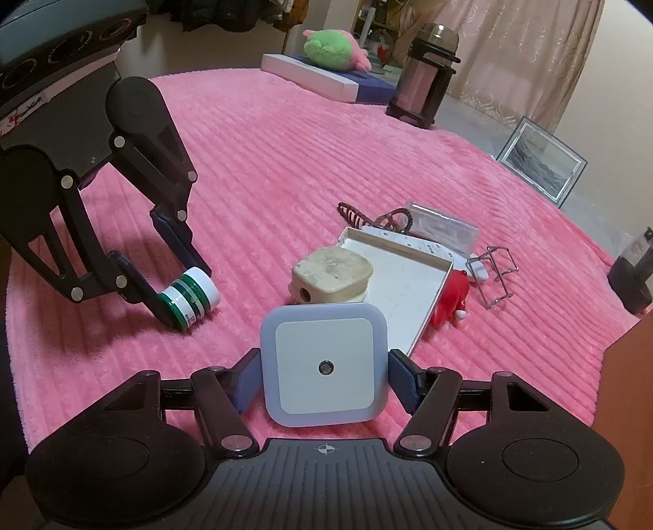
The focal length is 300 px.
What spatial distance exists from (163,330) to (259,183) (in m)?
0.207

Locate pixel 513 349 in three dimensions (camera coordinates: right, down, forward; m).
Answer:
(0.171, 0.061, 0.237)

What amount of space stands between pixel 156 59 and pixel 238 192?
57.21 inches

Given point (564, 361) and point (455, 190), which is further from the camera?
point (455, 190)

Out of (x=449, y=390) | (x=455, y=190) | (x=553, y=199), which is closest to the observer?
(x=449, y=390)

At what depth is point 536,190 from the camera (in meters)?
0.621

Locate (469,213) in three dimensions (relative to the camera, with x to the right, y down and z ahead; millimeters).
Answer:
(208, -100, 399)

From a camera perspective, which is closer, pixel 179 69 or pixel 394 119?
pixel 394 119

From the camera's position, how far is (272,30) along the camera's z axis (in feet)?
4.163

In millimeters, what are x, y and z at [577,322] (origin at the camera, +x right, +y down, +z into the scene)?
(317, 50, 286)

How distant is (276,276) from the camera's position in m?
0.235

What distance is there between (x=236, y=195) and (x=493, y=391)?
29.4cm

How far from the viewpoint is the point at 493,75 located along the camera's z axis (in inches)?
57.96

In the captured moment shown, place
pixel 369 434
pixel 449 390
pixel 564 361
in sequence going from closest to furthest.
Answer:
pixel 449 390 → pixel 369 434 → pixel 564 361

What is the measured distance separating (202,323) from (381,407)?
0.124 m

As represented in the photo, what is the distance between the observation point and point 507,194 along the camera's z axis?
0.472m

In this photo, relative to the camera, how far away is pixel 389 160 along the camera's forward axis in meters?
0.455

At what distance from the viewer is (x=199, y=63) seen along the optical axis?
1193 millimetres

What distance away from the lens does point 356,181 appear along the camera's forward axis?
14.86 inches

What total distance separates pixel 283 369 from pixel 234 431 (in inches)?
3.01

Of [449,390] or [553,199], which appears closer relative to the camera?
[449,390]

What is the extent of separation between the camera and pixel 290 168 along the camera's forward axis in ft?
1.197

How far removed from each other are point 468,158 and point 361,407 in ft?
1.916
